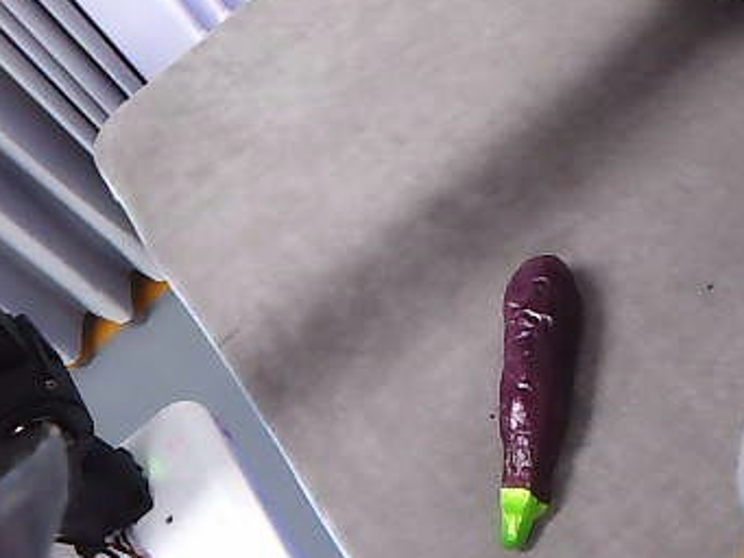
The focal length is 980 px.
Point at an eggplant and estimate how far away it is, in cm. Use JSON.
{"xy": [535, 382], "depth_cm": 53.0}
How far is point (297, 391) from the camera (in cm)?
63.6
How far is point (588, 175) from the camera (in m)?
0.634
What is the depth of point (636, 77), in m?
0.662
